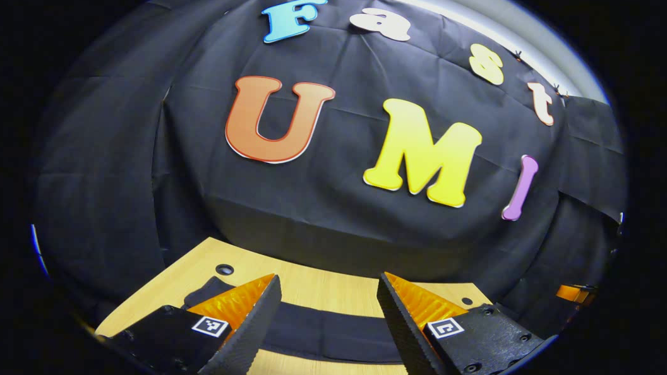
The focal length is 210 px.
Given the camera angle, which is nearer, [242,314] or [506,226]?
[242,314]

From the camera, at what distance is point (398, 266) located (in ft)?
2.134

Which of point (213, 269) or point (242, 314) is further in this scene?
point (213, 269)

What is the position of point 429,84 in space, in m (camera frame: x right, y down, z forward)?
(0.310, -0.383, 0.526)

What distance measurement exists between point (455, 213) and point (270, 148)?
64.7 centimetres

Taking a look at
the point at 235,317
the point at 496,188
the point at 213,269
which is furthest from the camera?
the point at 496,188

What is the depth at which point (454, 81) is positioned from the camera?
521 mm

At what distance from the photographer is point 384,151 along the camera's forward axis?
1.848ft

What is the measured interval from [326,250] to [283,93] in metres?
0.580

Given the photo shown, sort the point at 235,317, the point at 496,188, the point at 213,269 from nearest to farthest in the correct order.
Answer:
the point at 235,317 < the point at 213,269 < the point at 496,188

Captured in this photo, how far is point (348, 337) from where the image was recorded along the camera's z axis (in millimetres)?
348

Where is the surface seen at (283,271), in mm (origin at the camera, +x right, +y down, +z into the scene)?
(-164, 306, 590)

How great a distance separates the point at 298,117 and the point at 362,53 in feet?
1.085

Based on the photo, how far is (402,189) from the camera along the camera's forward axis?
1.932ft

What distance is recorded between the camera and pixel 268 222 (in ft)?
1.976

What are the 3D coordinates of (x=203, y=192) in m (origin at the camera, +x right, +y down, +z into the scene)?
(-0.435, 0.013, 0.579)

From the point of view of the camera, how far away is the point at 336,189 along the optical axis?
581 mm

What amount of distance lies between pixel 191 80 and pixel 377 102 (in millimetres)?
632

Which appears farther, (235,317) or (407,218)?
(407,218)

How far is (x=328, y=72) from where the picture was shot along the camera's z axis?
1.768ft

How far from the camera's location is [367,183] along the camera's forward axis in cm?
58.0

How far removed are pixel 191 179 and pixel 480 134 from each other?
101.3 cm

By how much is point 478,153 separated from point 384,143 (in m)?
0.352
